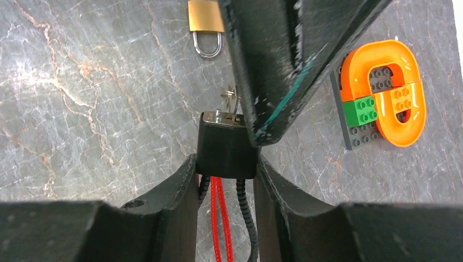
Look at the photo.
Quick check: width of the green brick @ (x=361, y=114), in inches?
Probably around 1.4 in.
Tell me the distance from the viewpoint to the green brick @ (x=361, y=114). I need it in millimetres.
The green brick @ (x=361, y=114) sits about 287 mm away.
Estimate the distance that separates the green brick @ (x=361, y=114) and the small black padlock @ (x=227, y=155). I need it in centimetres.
roughly 23.4 cm
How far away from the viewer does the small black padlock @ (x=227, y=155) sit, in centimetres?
That's 12.0 cm.
